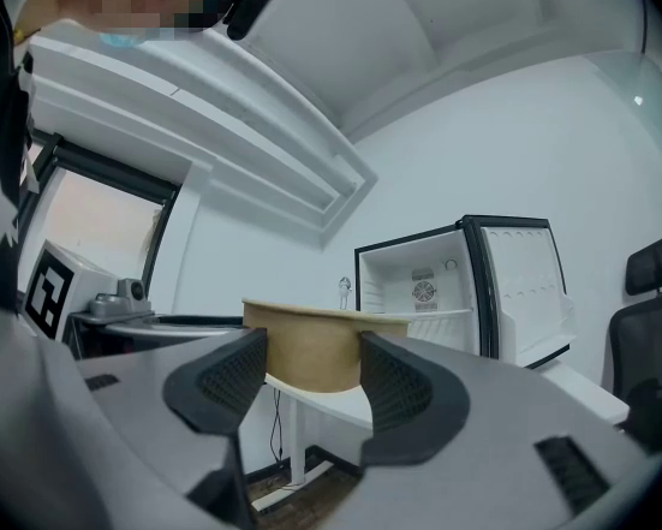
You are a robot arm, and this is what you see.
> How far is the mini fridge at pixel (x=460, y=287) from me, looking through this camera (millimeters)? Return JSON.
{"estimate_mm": 635}
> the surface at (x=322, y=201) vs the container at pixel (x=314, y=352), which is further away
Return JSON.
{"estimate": "surface at (x=322, y=201)"}
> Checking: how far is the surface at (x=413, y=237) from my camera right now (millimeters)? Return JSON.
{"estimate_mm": 594}
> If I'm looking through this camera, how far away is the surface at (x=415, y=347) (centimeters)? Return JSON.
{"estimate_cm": 7}
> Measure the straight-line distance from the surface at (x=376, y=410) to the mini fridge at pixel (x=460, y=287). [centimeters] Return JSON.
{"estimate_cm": 73}
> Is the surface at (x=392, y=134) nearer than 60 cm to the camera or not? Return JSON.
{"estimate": false}
